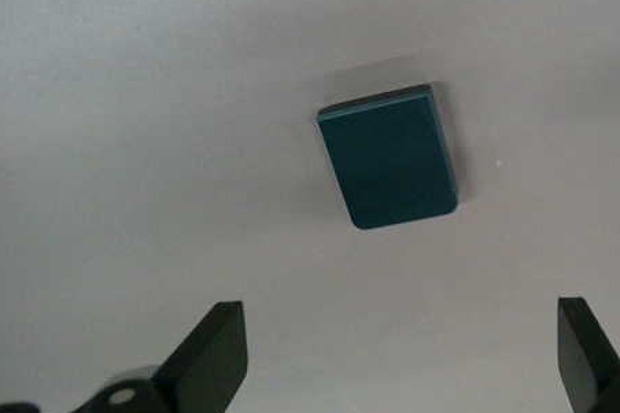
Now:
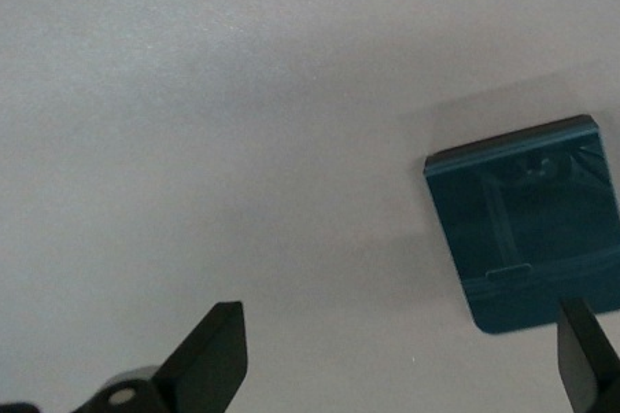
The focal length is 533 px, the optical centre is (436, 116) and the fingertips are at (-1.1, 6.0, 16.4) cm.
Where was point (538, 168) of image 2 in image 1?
[393, 119]
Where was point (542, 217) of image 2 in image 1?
[396, 152]
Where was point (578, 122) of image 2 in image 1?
[421, 89]
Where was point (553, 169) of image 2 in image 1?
[403, 120]
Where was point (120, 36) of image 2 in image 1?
[104, 15]
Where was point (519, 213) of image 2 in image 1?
[381, 149]
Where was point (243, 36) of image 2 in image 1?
[196, 19]
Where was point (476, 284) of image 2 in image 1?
[353, 198]
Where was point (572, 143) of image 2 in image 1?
[416, 103]
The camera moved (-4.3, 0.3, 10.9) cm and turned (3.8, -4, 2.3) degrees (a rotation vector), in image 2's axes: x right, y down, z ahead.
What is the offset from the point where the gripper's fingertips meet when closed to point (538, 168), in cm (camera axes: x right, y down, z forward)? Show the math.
Match in image 1: (393, 119)
Lens distortion: small
Without the rotation = (393, 119) rotated by (-3.8, 4, -2.3) degrees = (431, 155)
Shift in x = 431 - 538 = -107 px
Pixels from centre = 431 - 436 = -5 px
Depth = (focal length × move right - pixels from centre × move ahead) / shift = (533 × (-4.3) - (-5) × 10.9) / (-107) = (-2291.9 - (-54.5)) / (-107) = -2237.4 / (-107) = 20.9 cm
Right of the camera = (x - centre x) × depth / focal length = (538 - 436) × 20.9 / 533 = 4.0 cm
Down from the camera = (y - centre y) × depth / focal length = (168 - 116) × 20.9 / 533 = 2.0 cm
From the fingertips = (right, down, depth) - fingertips = (4.0, 2.0, 20.9) - (-1.1, 6.0, 16.4) = (5.1, -4.0, 4.5) cm
Would the fingertips close on that exact spot? no
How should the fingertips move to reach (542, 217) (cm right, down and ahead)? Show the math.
Match in image 1: (396, 152)
Lens distortion: small
Without the rotation = (396, 152) rotated by (-3.8, 4, -2.3) degrees = (435, 188)
Shift in x = 435 - 542 = -107 px
Pixels from centre = 435 - 436 = -1 px
Depth = (focal length × move right - pixels from centre × move ahead) / shift = (533 × (-4.3) - (-1) × 10.9) / (-107) = (-2291.9 - (-10.9)) / (-107) = -2281 / (-107) = 21.3 cm
Right of the camera = (x - centre x) × depth / focal length = (542 - 436) × 21.3 / 533 = 4.2 cm
Down from the camera = (y - centre y) × depth / focal length = (217 - 116) × 21.3 / 533 = 4.0 cm
From the fingertips = (right, down, depth) - fingertips = (4.2, 4.0, 21.3) - (-1.1, 6.0, 16.4) = (5.3, -2.0, 4.9) cm
Would the fingertips close on that exact spot? no
